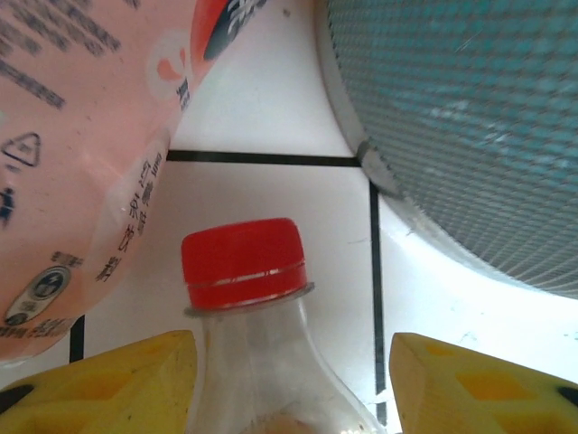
The distance between the lens and the point at <456, 314> is 14 cm.
The depth of the point at <367, 117> exceeds that of the point at <180, 356> by 3 cm.
The point at <509, 263> is at a depth of 11 cm.
The point at <276, 274> and the point at <259, 154> differ in depth, and the closer of them is the point at <276, 274>.
